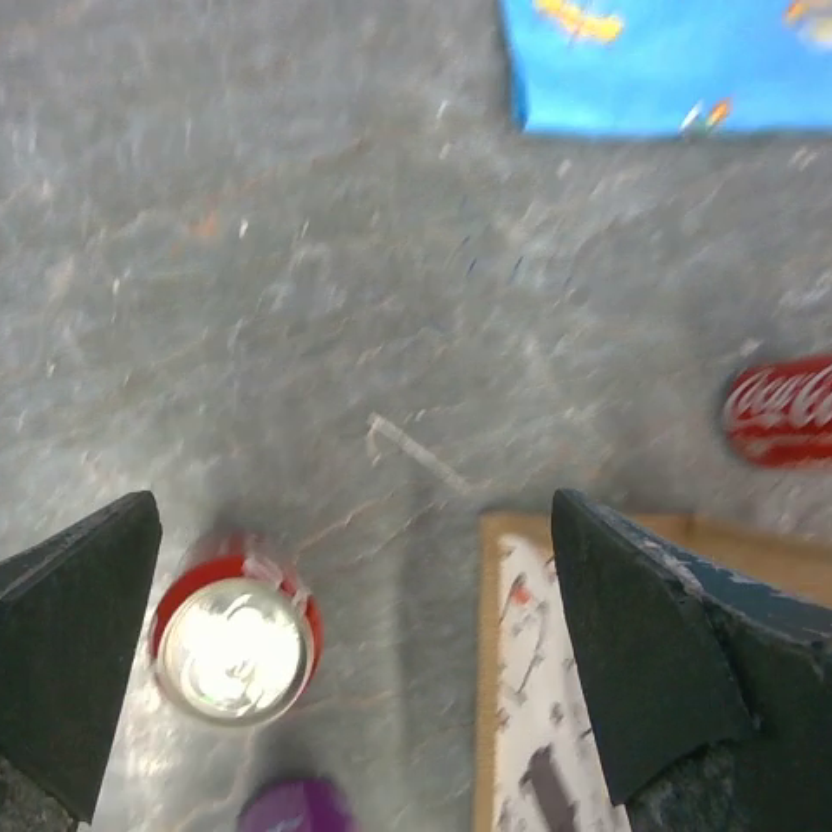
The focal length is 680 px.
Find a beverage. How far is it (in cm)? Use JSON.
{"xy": [234, 640], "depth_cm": 24.0}
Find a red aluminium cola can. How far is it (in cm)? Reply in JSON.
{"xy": [820, 411], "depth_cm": 33.2}
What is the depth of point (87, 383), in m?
0.343
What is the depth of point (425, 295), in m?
0.377
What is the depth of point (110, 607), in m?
0.118
